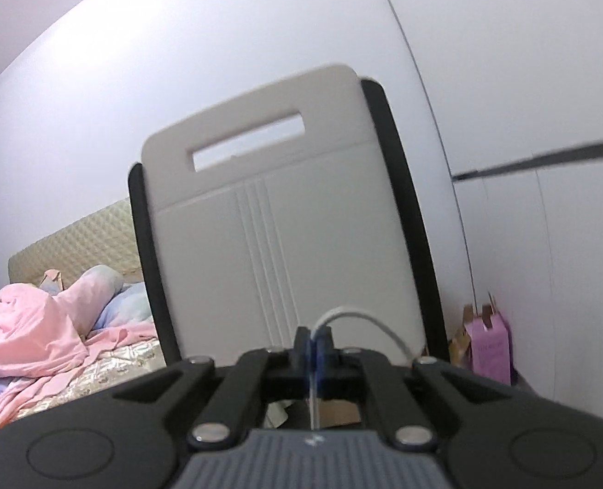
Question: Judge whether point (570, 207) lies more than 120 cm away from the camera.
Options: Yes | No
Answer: No

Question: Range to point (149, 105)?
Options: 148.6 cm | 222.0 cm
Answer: 148.6 cm

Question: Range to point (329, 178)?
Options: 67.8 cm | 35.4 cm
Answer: 35.4 cm

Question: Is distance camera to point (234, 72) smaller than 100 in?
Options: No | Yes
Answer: Yes

